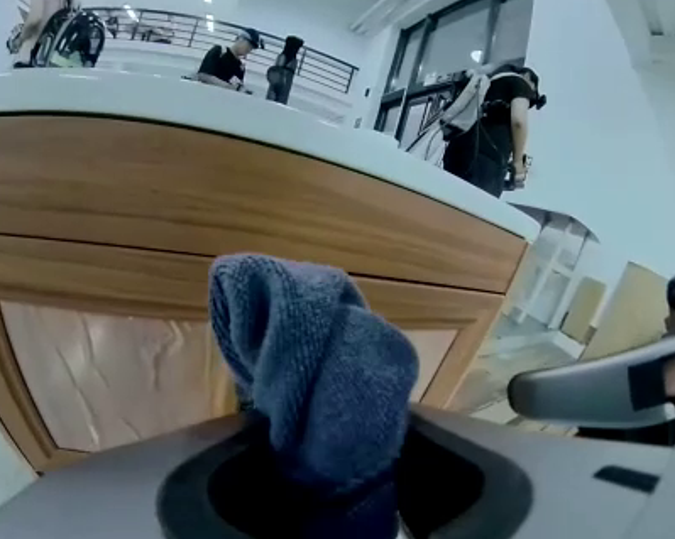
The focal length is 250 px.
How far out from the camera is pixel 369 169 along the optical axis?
168 millimetres

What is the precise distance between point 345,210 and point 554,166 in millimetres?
2614

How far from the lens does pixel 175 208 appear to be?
0.424ft

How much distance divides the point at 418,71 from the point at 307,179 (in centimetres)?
519.2

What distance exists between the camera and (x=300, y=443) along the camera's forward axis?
67 millimetres

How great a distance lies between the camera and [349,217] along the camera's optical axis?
173 mm

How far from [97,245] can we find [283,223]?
0.115 meters

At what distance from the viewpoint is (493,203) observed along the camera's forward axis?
226mm

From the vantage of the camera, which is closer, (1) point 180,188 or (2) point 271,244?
(1) point 180,188

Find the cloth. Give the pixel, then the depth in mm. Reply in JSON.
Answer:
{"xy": [313, 374], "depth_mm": 68}

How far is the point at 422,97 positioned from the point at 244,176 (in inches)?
187.49

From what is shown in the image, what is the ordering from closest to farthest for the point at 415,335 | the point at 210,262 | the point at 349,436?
the point at 349,436, the point at 210,262, the point at 415,335

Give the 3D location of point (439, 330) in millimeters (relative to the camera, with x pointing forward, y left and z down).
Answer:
(273, -115, 68)

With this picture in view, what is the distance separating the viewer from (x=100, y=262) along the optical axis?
0.121 meters

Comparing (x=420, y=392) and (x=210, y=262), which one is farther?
(x=420, y=392)

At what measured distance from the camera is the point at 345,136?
0.502 feet

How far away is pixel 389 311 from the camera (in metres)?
0.221

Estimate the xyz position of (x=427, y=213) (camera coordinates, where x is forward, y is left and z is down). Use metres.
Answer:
(0.198, -0.072, -0.045)
